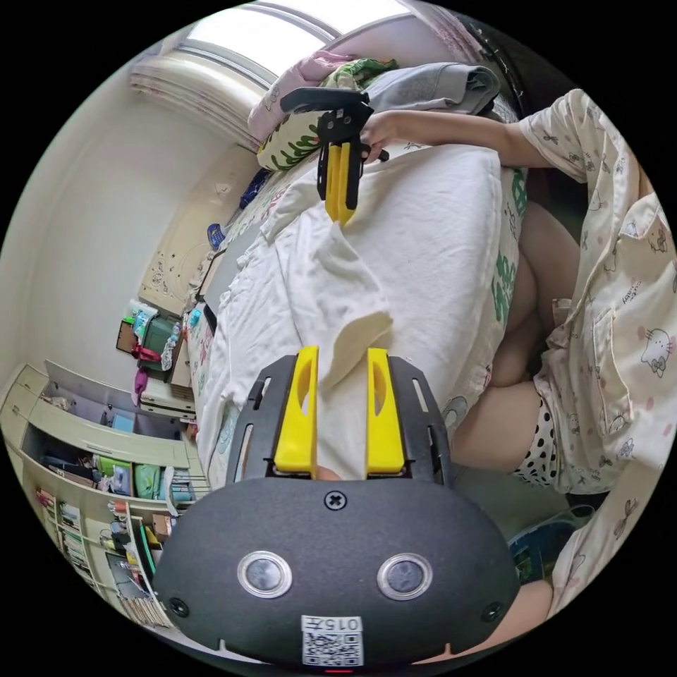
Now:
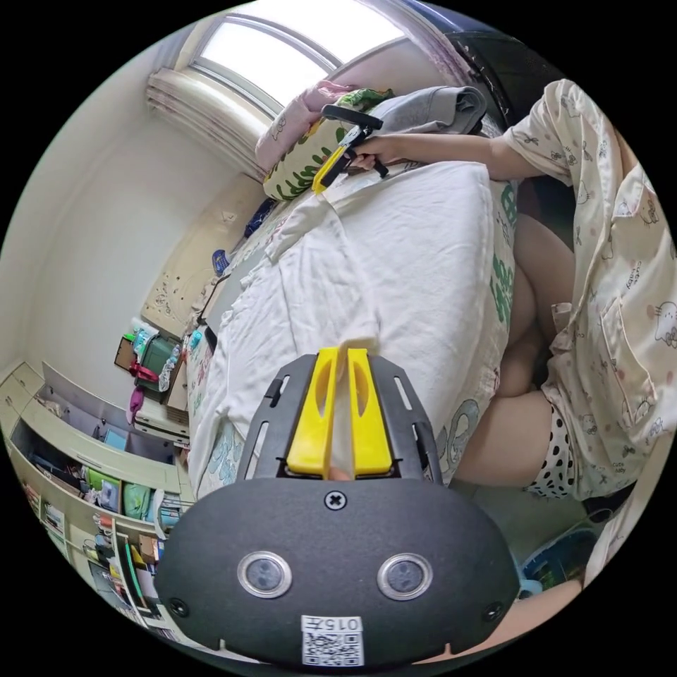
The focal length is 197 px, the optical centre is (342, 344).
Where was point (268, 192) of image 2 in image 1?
[262, 163]
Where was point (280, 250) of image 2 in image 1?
[276, 230]
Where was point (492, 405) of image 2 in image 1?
[483, 396]
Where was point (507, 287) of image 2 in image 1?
[508, 284]
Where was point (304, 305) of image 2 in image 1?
[302, 295]
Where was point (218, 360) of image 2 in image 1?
[219, 343]
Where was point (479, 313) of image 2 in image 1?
[474, 321]
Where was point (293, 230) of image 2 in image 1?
[289, 208]
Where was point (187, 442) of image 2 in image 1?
[193, 417]
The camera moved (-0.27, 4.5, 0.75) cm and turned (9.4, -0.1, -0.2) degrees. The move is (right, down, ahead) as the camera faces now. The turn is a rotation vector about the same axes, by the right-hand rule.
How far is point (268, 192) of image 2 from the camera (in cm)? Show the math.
In image 1: (262, 163)
Lens distortion: too large to triangulate
Depth by eye ≈ 156.1 cm
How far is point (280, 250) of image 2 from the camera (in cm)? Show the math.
In image 1: (276, 230)
Lens distortion: too large to triangulate
Depth by eye ≈ 67.5 cm
